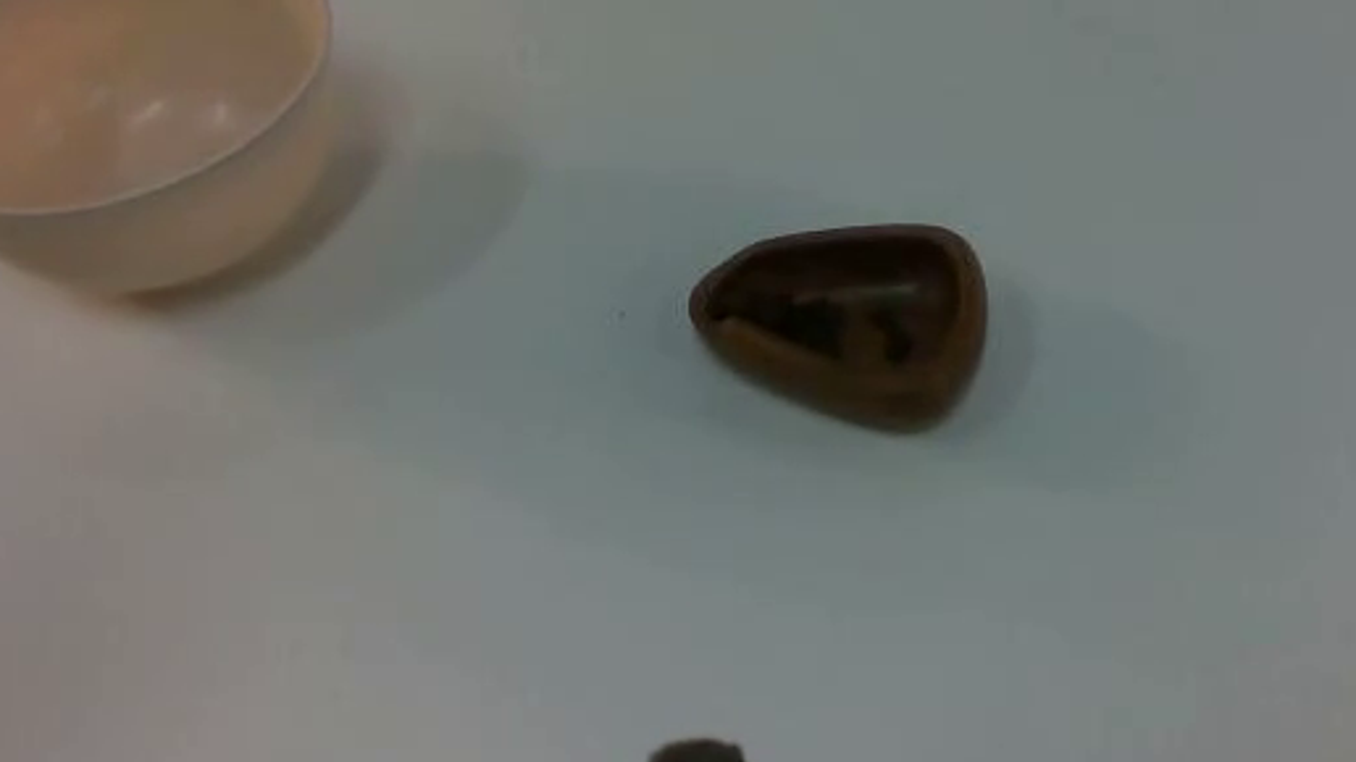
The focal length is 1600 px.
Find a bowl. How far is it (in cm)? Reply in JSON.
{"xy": [140, 101], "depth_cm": 58.9}
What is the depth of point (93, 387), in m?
0.52
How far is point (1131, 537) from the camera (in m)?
0.46
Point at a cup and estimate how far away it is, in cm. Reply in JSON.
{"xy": [842, 321], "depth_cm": 51.0}
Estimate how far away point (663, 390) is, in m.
0.51
